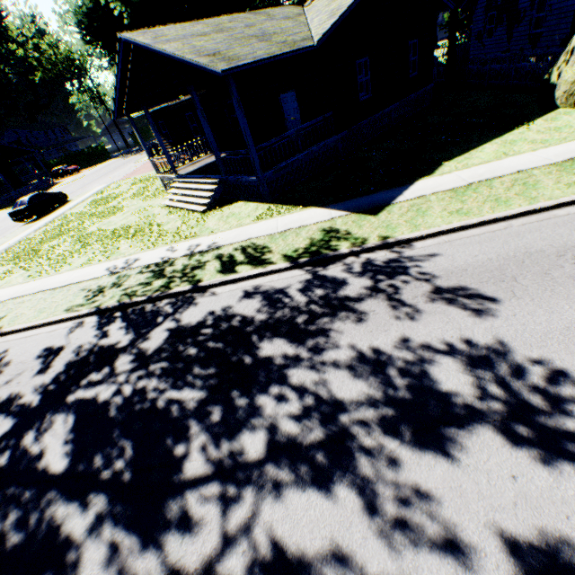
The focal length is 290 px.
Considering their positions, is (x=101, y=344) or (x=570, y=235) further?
(x=101, y=344)

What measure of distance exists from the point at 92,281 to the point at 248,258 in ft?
19.1

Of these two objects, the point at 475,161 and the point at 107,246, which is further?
the point at 107,246

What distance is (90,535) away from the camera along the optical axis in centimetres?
362

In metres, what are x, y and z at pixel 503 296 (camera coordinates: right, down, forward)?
(3.68, 0.15, 4.90)

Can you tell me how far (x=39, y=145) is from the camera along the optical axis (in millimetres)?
63906

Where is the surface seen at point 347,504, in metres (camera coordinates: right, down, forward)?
(0.66, 2.41, 3.20)

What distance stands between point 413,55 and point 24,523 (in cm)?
2526

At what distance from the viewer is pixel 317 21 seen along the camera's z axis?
12.1 m

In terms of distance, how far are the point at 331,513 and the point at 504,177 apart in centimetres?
921

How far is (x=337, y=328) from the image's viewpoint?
532 cm

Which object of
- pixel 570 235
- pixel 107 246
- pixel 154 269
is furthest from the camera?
pixel 107 246

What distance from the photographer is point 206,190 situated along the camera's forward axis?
14023mm

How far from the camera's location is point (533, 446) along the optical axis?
3.17m

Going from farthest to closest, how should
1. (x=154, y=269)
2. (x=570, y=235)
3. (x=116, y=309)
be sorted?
(x=154, y=269) → (x=116, y=309) → (x=570, y=235)

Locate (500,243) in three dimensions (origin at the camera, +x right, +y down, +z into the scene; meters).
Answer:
(4.47, -0.93, 6.02)

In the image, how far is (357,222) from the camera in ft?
26.8

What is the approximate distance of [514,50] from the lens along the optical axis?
63.6 feet

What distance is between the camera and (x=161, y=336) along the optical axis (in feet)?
21.5

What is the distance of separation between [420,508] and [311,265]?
17.0 ft

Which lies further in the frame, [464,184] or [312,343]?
[464,184]

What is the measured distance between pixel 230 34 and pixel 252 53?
2.77 meters

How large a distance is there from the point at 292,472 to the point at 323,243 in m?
5.46
